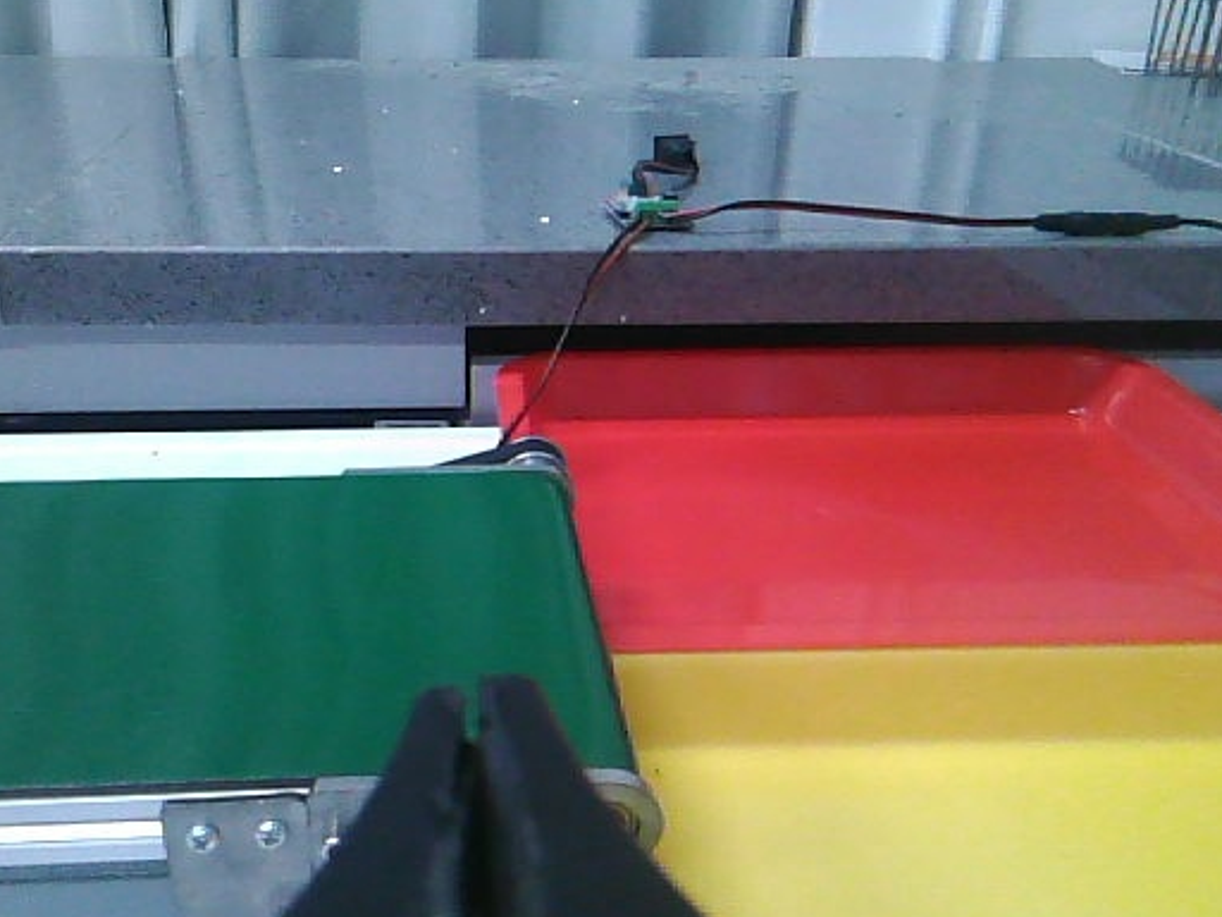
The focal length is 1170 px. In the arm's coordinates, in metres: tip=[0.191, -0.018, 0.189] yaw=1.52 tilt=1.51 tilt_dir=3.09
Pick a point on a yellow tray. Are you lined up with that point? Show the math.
Yellow tray: at (974, 846)
Spot straight below the gripper: below the image
Gap right in the image ≈ 0.138 m
Gap up in the image ≈ 0.175 m
Image right, in the arm's axes = (cos(yaw), sin(yaw)) = (cos(1.52), sin(1.52)) = (0.051, 0.999)
Image up, in the arm's axes = (-sin(yaw), cos(yaw)) = (-0.999, 0.051)
Move = gap right × image right + gap up × image up = 0.138 × (0.051, 0.999) + 0.175 × (-0.999, 0.051) = (-0.168, 0.147) m
Target = tip + move = (0.191, -0.018) + (-0.168, 0.147) = (0.023, 0.129) m
Length of the move = √((-0.168)² + 0.147²) = 0.223 m
Lined up (within 0.02 m)? 0.223 ≥ 0.02, so no
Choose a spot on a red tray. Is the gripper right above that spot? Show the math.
Red tray: at (784, 500)
Spot straight below the gripper: below the image
Gap right in the image ≈ 0.134 m
Gap up in the image ≈ 0.386 m
Image right, in the arm's axes = (cos(yaw), sin(yaw)) = (cos(1.52), sin(1.52)) = (0.051, 0.999)
Image up, in the arm's axes = (-sin(yaw), cos(yaw)) = (-0.999, 0.051)
Move = gap right × image right + gap up × image up = 0.134 × (0.051, 0.999) + 0.386 × (-0.999, 0.051) = (-0.379, 0.154) m
Target = tip + move = (0.191, -0.018) + (-0.379, 0.154) = (-0.188, 0.136) m
Length of the move = √((-0.379)² + 0.154²) = 0.409 m
Lined up (within 0.02 m)? 0.409 ≥ 0.02, so no
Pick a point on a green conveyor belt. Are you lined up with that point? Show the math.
Green conveyor belt: at (3, 636)
Spot straight below the gripper: below the image
Gap right in the image ≈ -0.132 m
Gap up in the image ≈ 0.179 m
Image right, in the arm's axes = (cos(yaw), sin(yaw)) = (cos(1.52), sin(1.52)) = (0.051, 0.999)
Image up, in the arm's axes = (-sin(yaw), cos(yaw)) = (-0.999, 0.051)
Move = gap right × image right + gap up × image up = -0.132 × (0.051, 0.999) + 0.179 × (-0.999, 0.051) = (-0.186, -0.123) m
Target = tip + move = (0.191, -0.018) + (-0.186, -0.123) = (0.005, -0.141) m
Length of the move = √((-0.186)² + (-0.123)²) = 0.223 m
Lined up (within 0.02 m)? 0.223 ≥ 0.02, so no
